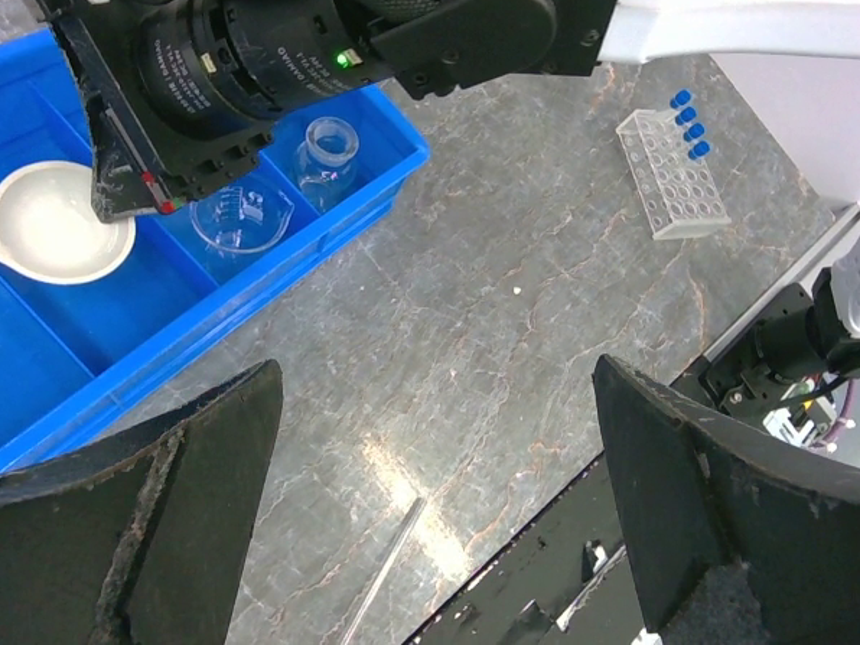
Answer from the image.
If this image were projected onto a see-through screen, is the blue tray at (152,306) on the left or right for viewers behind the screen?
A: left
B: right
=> B
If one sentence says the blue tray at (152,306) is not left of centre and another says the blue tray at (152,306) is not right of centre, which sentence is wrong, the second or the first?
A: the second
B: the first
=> B
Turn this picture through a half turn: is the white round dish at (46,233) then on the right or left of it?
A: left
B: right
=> B
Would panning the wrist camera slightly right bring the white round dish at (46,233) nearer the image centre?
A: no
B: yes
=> A
